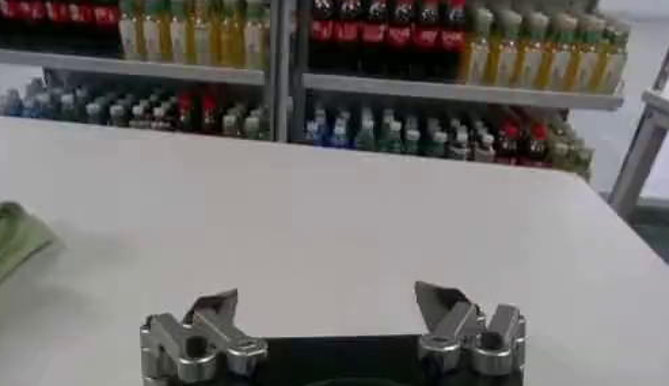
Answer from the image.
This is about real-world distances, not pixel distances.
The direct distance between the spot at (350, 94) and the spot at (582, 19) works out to 0.69m.
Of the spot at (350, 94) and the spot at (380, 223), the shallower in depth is the spot at (380, 223).
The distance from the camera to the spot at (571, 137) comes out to 1.39m.
